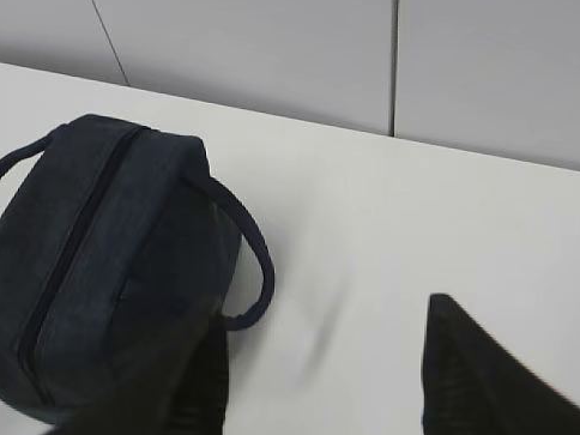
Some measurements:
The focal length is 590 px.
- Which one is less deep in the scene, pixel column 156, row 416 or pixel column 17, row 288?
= pixel column 156, row 416
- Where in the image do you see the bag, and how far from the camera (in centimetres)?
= column 97, row 259, 40 cm
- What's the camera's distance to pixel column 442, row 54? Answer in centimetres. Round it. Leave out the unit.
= 58
